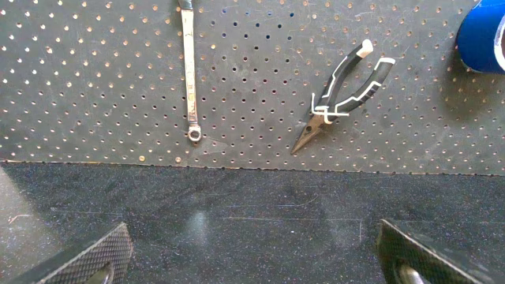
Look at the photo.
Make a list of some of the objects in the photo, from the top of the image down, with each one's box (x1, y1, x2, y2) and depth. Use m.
1. blue tape roll: [457, 0, 505, 74]; 0.280 m
2. black perforated metal board: [0, 0, 505, 174]; 0.322 m
3. silver metal wrench: [178, 0, 202, 142]; 0.348 m
4. black needle-nose pliers: [291, 39, 395, 154]; 0.314 m

